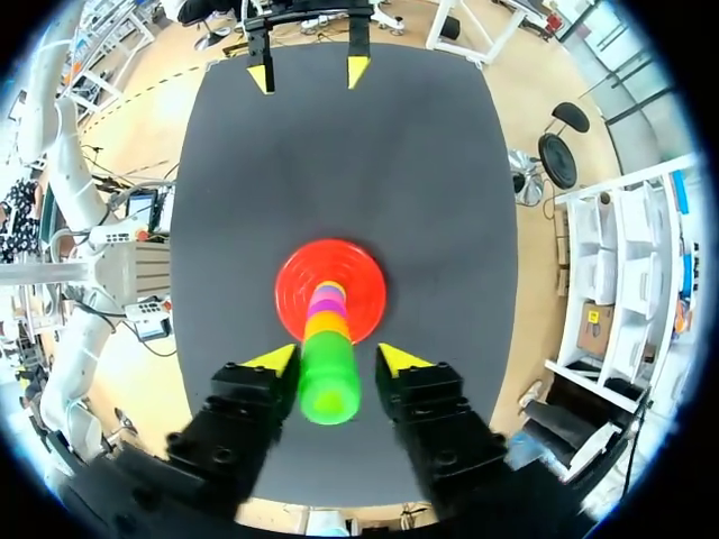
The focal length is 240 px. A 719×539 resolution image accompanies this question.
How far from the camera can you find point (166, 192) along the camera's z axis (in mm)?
775

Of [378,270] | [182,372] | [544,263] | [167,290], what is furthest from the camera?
[544,263]

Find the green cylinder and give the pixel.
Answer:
[328,387]

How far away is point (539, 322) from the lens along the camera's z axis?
107.2 centimetres

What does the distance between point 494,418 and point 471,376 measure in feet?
4.34

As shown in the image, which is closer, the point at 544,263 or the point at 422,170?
the point at 422,170

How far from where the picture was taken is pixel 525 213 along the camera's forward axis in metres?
1.08

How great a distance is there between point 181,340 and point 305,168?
1.344 ft

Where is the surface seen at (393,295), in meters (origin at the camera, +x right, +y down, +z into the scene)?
(0.076, 0.053, 0.370)

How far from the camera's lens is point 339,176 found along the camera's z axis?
0.37 metres

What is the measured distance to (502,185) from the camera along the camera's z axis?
1.196 feet

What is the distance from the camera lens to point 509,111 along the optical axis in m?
1.07

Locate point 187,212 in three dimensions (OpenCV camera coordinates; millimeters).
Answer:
(-305, -95, 376)

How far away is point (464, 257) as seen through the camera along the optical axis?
1.205 feet

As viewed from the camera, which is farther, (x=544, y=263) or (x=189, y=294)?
(x=544, y=263)

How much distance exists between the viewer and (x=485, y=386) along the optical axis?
36.5cm

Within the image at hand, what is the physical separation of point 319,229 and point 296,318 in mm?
143

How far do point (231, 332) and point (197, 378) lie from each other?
0.15 m
